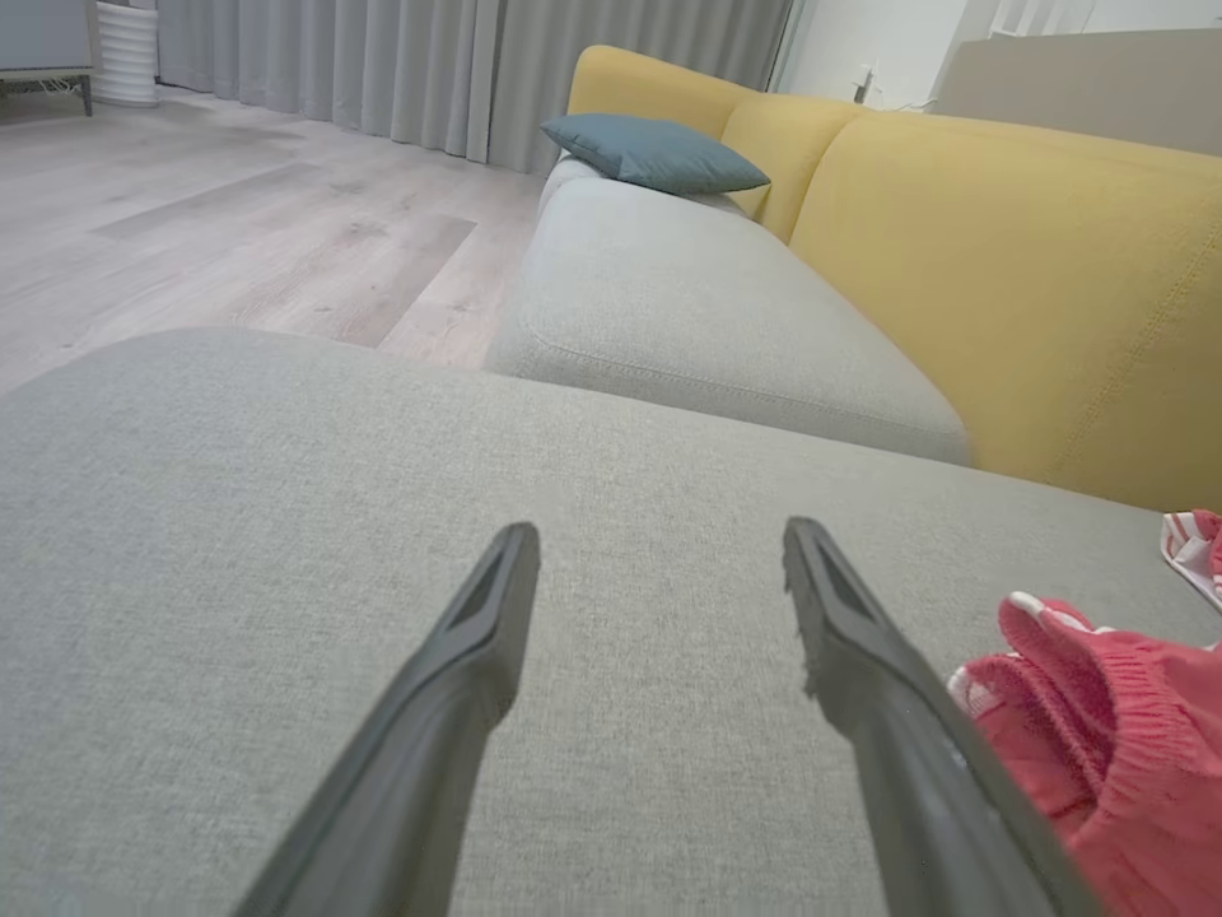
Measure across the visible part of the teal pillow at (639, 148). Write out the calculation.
True size ≈ 64.6 cm
Opposite edges: (544, 124), (767, 182)
Size in the image = √((767 − 544)² + (182 − 124)²) = 230 px
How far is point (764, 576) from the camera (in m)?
0.302
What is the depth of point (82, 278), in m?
1.152
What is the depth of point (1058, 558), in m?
0.394
